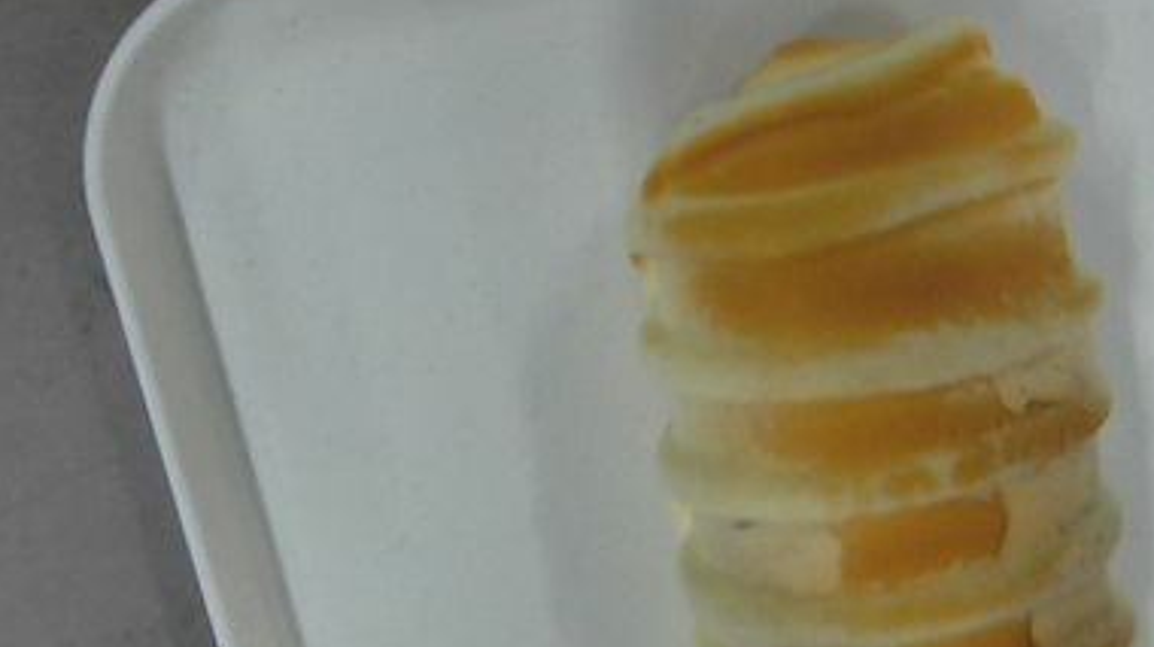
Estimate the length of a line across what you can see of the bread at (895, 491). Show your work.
True size ≈ 6.1 cm
Edges: (674, 514), (1100, 471)
Size in the image = sqrt((1100 - 674)^2 + (514 - 471)^2) = 428 px
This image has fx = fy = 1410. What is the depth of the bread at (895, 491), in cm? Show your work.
Depth = focal length * true size / size in the image = 1410 * 6.1 / 428 = 20.1 cm
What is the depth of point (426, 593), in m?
0.239
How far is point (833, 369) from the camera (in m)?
0.192
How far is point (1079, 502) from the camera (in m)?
0.200
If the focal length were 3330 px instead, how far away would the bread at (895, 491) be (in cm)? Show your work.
Depth = focal length * true size / size in the image = 3330 * 6.1 / 428 = 47.5 cm
